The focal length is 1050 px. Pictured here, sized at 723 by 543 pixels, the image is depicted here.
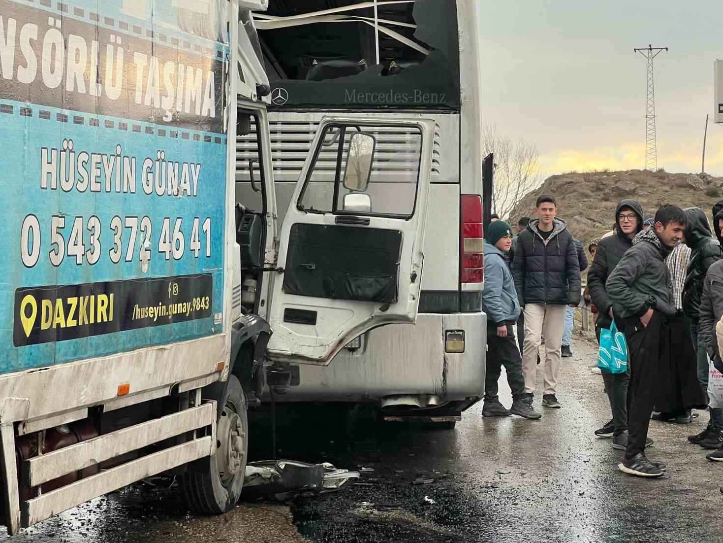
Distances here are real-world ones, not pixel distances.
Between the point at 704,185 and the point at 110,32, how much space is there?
7699 cm

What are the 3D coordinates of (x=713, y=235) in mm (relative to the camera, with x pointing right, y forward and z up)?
(2978, 8866, 302)

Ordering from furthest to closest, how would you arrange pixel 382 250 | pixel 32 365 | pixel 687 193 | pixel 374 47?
pixel 687 193
pixel 374 47
pixel 382 250
pixel 32 365

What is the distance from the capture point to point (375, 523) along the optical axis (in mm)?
5907

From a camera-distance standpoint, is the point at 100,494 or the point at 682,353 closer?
the point at 100,494

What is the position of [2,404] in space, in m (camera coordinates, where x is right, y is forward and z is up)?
(-1.31, 3.83, -0.49)

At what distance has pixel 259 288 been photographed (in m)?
6.73

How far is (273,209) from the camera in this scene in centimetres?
669

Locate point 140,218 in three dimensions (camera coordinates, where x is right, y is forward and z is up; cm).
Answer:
(-101, 480, 24)

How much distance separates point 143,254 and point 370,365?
265 centimetres

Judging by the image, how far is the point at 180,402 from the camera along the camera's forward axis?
216 inches

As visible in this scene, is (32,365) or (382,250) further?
(382,250)

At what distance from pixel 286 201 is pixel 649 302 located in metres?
2.58

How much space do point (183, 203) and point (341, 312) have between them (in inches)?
65.0

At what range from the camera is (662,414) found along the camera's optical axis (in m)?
9.50

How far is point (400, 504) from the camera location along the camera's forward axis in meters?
6.34

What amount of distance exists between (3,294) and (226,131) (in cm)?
211

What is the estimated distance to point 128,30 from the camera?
15.3 ft

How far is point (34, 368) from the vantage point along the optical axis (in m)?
4.02

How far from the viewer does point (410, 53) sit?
7600mm

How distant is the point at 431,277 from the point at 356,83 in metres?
1.42

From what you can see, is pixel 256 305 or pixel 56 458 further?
pixel 256 305

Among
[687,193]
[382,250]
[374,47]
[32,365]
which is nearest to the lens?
[32,365]
